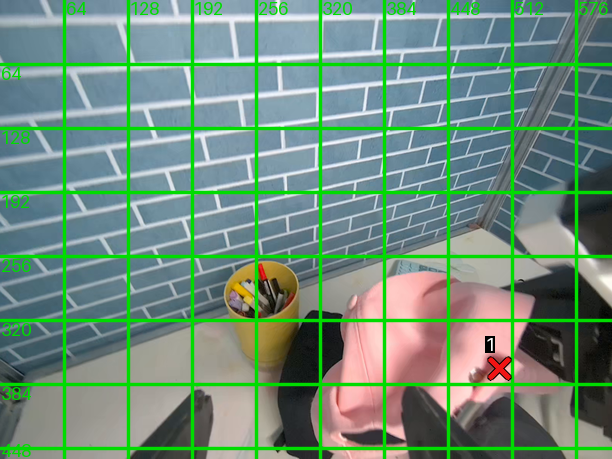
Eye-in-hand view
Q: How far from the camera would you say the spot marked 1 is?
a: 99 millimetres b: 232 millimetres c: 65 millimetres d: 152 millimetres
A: d
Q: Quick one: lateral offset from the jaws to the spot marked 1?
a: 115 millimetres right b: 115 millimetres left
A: a
